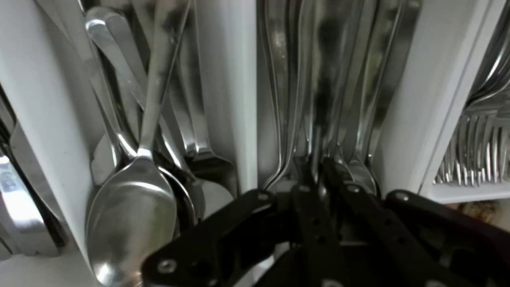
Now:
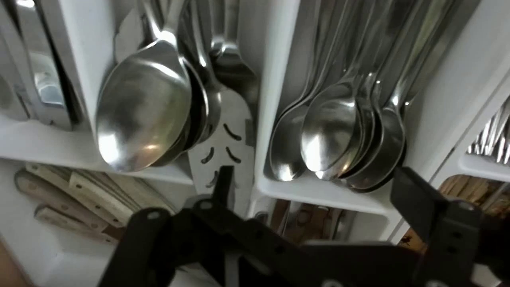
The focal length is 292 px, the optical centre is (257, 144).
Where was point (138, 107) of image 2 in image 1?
[127, 226]
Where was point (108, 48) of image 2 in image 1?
[86, 176]
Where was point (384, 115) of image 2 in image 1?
[353, 170]
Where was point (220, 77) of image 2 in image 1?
[199, 174]
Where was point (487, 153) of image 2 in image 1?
[448, 179]
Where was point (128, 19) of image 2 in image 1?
[102, 145]
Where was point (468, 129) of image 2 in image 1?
[427, 169]
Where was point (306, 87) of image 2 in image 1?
[280, 164]
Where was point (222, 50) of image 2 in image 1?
[196, 151]
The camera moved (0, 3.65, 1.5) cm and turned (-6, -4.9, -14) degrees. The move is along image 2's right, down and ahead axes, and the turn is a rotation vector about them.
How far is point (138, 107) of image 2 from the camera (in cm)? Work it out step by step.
Match in image 1: (127, 226)
Lens distortion: small
Corrected for the turn = (127, 226) rotated by (6, 4.9, 14) degrees = (146, 163)
Disparity in y = 163 - 107 = 56 px
Pixels from centre = 163 - 144 = 19 px
Depth = (focal length · move down - pixels from centre · move ahead) / disparity = (292 · 3.65 - 19 · 1.5) / 56 = (1065.8 - 28.5) / 56 = 1037.3 / 56 = 18.5 cm
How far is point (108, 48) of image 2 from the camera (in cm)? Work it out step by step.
Match in image 1: (86, 176)
Lens distortion: small
Corrected for the turn = (86, 176) rotated by (6, 4.9, 14) degrees = (119, 107)
Disparity in y = 107 - 48 = 59 px
Pixels from centre = 107 - 144 = -37 px
Depth = (focal length · move down - pixels from centre · move ahead) / disparity = (292 · 3.65 - (-37) · 1.5) / 59 = (1065.8 - (-55.5)) / 59 = 1121.3 / 59 = 19.0 cm
